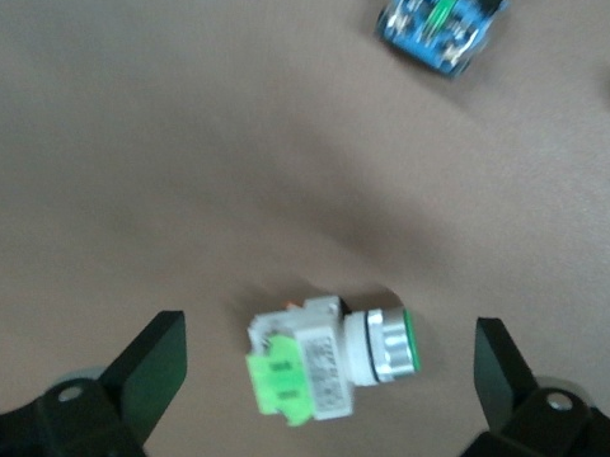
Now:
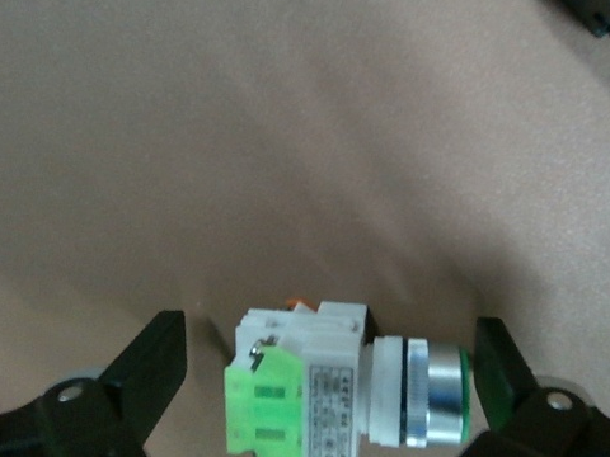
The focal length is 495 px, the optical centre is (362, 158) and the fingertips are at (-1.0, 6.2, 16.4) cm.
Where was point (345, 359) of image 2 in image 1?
[325, 332]
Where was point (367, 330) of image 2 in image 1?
[341, 312]
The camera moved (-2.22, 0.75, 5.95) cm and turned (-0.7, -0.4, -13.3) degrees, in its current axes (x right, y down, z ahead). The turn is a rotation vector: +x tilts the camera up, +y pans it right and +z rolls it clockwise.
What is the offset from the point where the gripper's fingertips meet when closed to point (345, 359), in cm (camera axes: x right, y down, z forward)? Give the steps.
Match in image 1: (325, 332)
Lens distortion: small
With the camera's turn undone = (325, 332) rotated by (0.7, 0.4, 13.3) degrees = (290, 312)
Parallax in x = 290 - 345 = -55 px
Pixels from centre = 290 - 362 = -72 px
Depth = (focal length * move right - pixels from centre * move ahead) / parallax = (495 * (-2.22) - (-72) * 5.95) / (-55) = (-1098.9 - (-428.4)) / (-55) = -670.5 / (-55) = 12.2 cm
Right of the camera = (x - centre x) * depth / focal length = (345 - 362) * 12.2 / 495 = -0.4 cm
Down from the camera = (y - centre y) * depth / focal length = (359 - 158) * 12.2 / 495 = 5.0 cm
From the fingertips = (right, down, depth) - fingertips = (-0.4, 5.0, 12.2) - (-1.0, 6.2, 16.4) = (0.6, -1.2, -4.2) cm
If I closed now, would that point be between the fingertips? maybe
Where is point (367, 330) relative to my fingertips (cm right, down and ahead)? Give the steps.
Match in image 1: (341, 312)
Lens distortion: small
With the camera's turn undone = (341, 312) rotated by (0.7, 0.4, 13.3) degrees = (310, 297)
Parallax in x = 310 - 367 = -57 px
Pixels from centre = 310 - 362 = -52 px
Depth = (focal length * move right - pixels from centre * move ahead) / parallax = (495 * (-2.22) - (-52) * 5.95) / (-57) = (-1098.9 - (-309.4)) / (-57) = -789.5 / (-57) = 13.9 cm
Right of the camera = (x - centre x) * depth / focal length = (367 - 362) * 13.9 / 495 = 0.1 cm
Down from the camera = (y - centre y) * depth / focal length = (330 - 158) * 13.9 / 495 = 4.8 cm
From the fingertips = (right, down, depth) - fingertips = (0.1, 4.8, 13.9) - (-1.0, 6.2, 16.4) = (1.1, -1.4, -2.5) cm
If I closed now, would that point be between the fingertips? maybe
